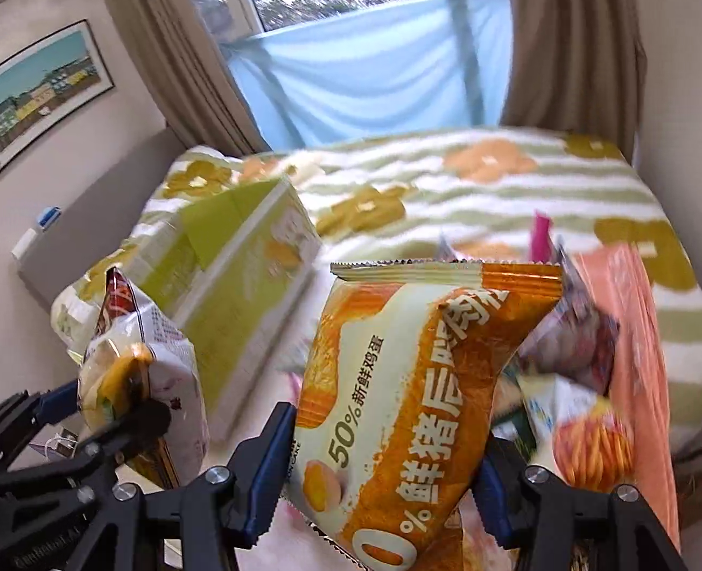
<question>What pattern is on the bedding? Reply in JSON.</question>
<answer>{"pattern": "stripes and flowers"}</answer>
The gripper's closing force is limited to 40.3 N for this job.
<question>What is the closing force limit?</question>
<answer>The closing force limit is 40.3 N.</answer>
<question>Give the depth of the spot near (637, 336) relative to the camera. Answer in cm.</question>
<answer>19.0 centimeters</answer>
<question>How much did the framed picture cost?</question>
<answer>The photo can't show what the framed picture cost.</answer>
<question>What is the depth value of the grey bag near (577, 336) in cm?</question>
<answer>17.7 centimeters</answer>
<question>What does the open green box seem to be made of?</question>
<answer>Cardboard</answer>
